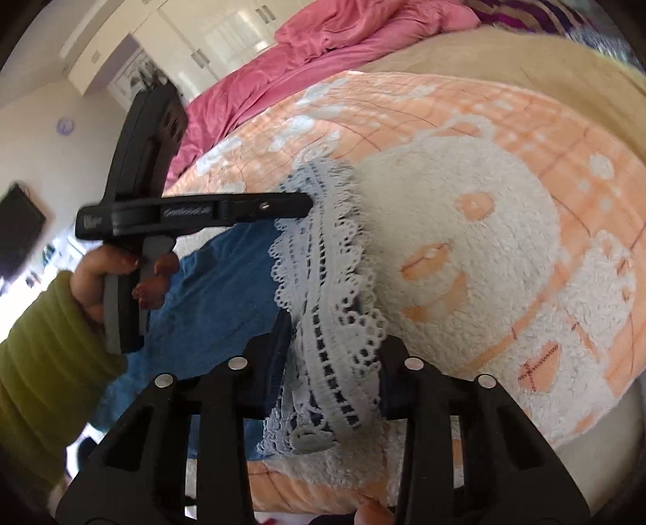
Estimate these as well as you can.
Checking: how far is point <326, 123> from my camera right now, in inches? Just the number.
12.4
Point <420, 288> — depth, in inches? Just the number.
4.6
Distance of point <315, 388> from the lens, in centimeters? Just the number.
8.7
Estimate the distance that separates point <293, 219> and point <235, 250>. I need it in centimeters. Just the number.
6.8
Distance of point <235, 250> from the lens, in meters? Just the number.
0.208
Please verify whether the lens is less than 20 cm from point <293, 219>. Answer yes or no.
Yes
